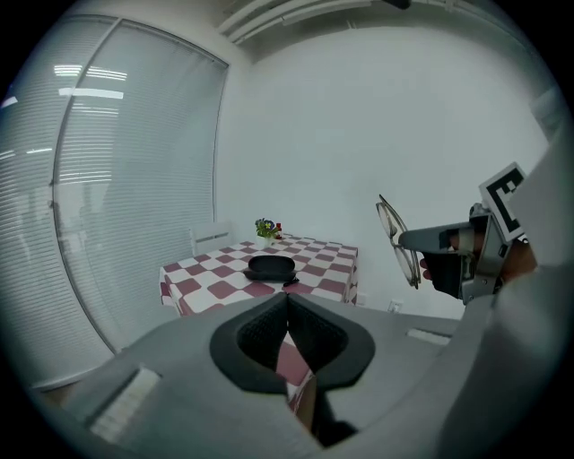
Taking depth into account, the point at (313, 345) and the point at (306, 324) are 15 millimetres apart.
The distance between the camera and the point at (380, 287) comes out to 738 millimetres.
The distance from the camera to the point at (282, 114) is 862 millimetres.
